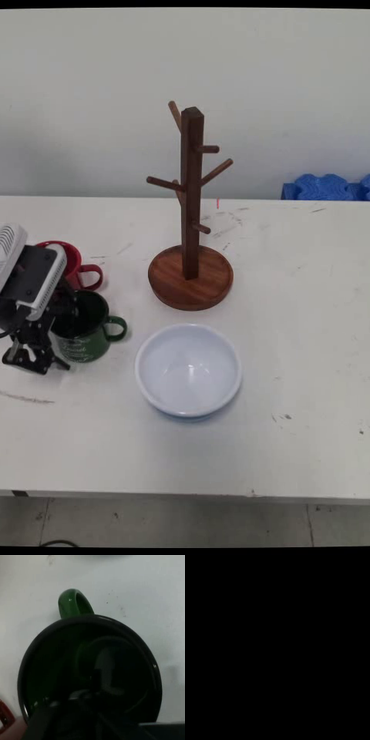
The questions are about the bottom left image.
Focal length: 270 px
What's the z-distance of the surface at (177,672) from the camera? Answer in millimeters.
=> That's 228 millimetres.
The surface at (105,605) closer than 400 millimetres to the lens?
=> yes
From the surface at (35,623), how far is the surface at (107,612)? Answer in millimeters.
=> About 68 millimetres.
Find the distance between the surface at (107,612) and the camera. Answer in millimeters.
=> Around 241 millimetres.
